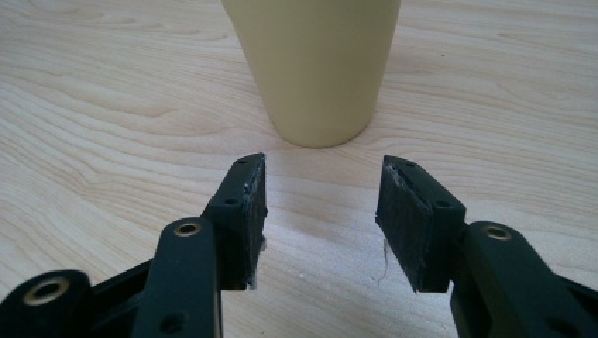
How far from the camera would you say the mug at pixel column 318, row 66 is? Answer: approx. 13.4 centimeters
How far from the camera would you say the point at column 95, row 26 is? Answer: approx. 32.1 centimeters
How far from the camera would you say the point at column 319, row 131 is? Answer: approx. 17.5 centimeters
